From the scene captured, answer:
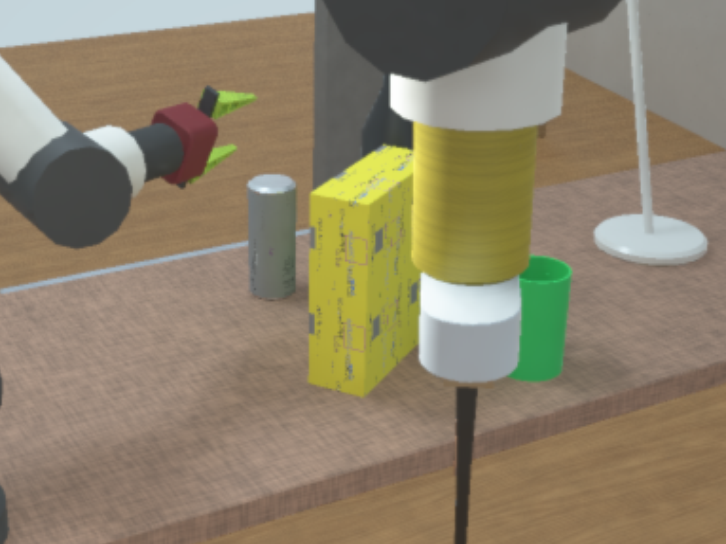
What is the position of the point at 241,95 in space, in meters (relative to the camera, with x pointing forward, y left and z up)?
(1.295, 0.118, 0.172)

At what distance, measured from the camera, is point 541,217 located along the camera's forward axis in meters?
1.74

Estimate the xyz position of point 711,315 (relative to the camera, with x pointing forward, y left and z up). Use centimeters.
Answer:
(147.7, -38.6, -4.9)

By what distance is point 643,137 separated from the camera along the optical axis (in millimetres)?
1605

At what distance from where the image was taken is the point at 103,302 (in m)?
1.47

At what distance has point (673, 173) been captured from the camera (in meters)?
1.91

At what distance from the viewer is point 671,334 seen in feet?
4.70

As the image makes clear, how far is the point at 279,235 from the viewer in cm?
145.0

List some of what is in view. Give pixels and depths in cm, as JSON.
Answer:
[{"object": "box", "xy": [363, 273], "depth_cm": 123.4}, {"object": "can", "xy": [272, 237], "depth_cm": 144.9}, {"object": "mug", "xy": [543, 319], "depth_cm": 129.7}]

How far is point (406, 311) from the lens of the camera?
134.4 cm

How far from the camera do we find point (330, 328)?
1.27 m
